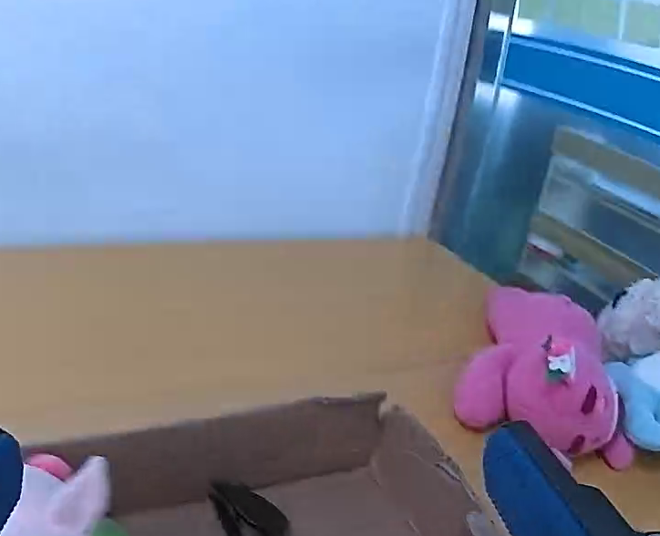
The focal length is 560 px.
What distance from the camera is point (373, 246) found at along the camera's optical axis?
3.394 ft

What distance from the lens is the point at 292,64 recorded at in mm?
857

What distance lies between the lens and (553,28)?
0.91 meters

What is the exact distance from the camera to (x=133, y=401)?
0.51m

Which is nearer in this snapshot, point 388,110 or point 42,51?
point 42,51

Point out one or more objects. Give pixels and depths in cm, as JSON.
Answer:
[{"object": "wooden desk", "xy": [32, 333], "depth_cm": 56.6}]

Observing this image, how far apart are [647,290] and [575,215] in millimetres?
340

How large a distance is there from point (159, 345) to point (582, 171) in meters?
0.75

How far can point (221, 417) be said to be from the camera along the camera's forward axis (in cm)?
39.7

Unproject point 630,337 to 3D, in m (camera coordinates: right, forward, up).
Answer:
(0.408, 0.676, -0.093)

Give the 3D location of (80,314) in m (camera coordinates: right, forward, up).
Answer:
(-0.298, 0.627, -0.057)

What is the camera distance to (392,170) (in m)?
1.06

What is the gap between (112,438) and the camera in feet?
1.16

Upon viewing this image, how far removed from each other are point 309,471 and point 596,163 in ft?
2.40

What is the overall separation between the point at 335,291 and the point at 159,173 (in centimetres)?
32.2

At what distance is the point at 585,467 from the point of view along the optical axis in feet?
1.82

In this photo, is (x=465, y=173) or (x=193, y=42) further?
(x=465, y=173)

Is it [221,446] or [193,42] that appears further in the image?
[193,42]
